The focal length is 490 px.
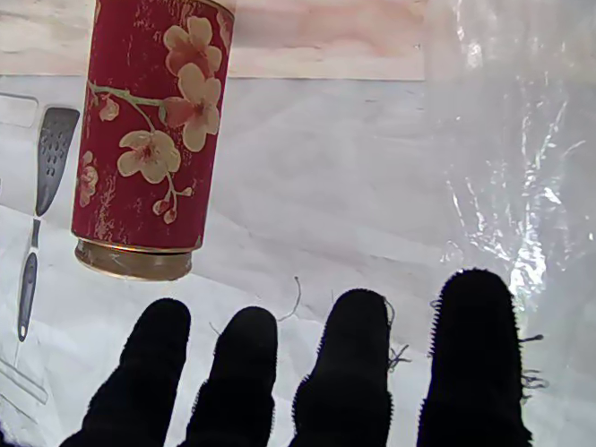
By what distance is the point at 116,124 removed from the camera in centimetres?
30.1

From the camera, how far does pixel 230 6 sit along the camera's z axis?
32.9 centimetres

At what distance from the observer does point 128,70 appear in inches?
11.75

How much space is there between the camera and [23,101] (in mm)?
690

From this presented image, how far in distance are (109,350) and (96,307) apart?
2.33 inches

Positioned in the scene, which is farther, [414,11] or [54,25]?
[54,25]

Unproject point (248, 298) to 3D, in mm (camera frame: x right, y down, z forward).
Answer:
(-57, 84, 548)

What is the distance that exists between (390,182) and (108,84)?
11.77 inches

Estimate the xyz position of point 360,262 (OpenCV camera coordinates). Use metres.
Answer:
(0.059, 0.039, 0.513)

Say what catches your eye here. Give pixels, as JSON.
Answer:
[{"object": "plastic bag", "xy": [592, 152]}]

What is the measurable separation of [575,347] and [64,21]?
509 millimetres

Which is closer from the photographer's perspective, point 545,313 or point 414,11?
point 414,11

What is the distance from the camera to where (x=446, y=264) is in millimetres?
485

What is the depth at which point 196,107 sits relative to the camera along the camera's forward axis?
31.6cm

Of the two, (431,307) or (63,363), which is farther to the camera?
(63,363)

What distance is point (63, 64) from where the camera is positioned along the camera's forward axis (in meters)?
0.596

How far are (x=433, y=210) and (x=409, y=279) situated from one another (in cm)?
6.8

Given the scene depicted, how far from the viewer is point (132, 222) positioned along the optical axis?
0.308m
